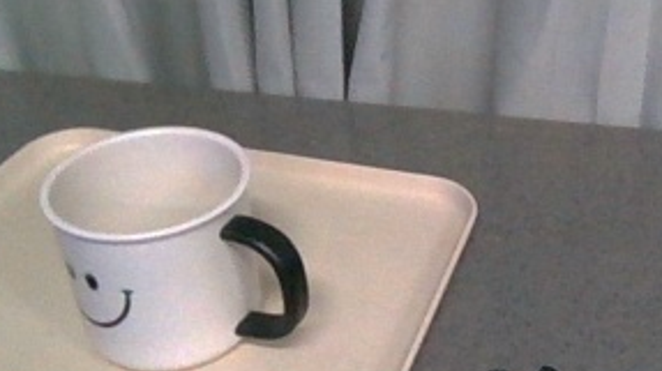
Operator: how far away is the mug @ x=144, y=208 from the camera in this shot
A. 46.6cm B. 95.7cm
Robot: A. 46.6cm
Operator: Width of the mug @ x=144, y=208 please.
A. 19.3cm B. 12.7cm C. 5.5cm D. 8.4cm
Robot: D. 8.4cm
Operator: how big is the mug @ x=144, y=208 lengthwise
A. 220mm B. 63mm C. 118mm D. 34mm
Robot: C. 118mm
